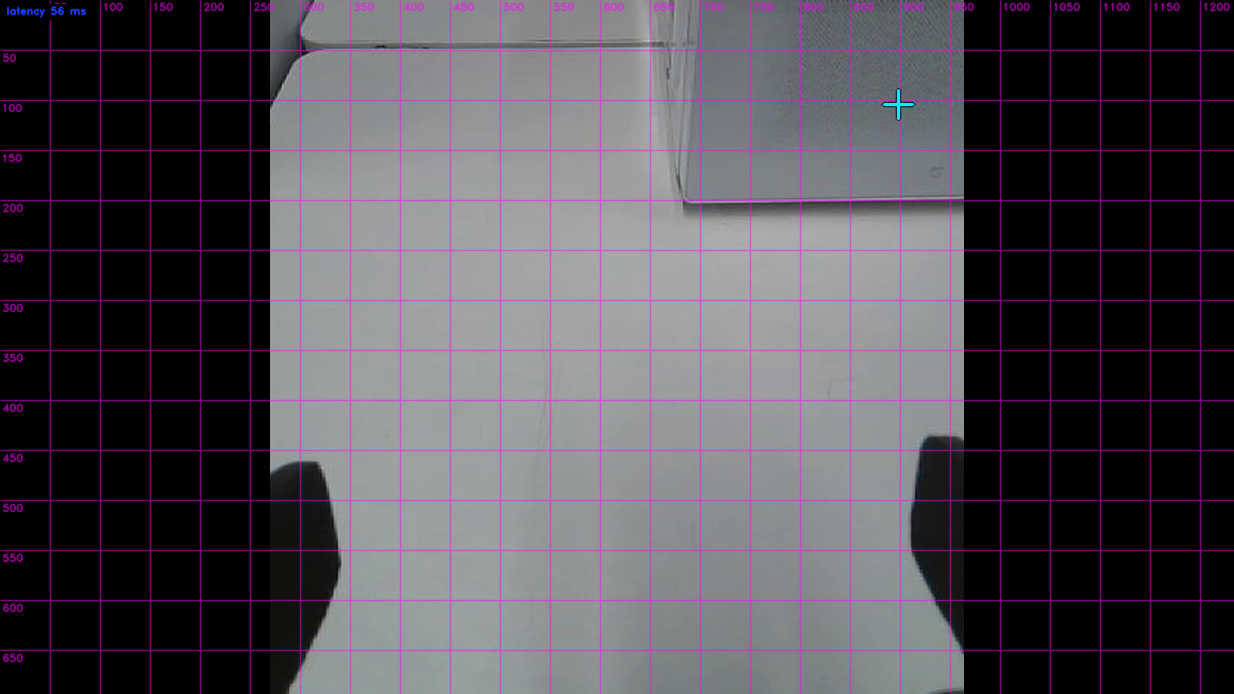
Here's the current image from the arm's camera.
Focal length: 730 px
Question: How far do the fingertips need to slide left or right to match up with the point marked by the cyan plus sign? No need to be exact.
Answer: 18 cm to the right

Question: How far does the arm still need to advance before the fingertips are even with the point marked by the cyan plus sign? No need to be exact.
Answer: 39 cm

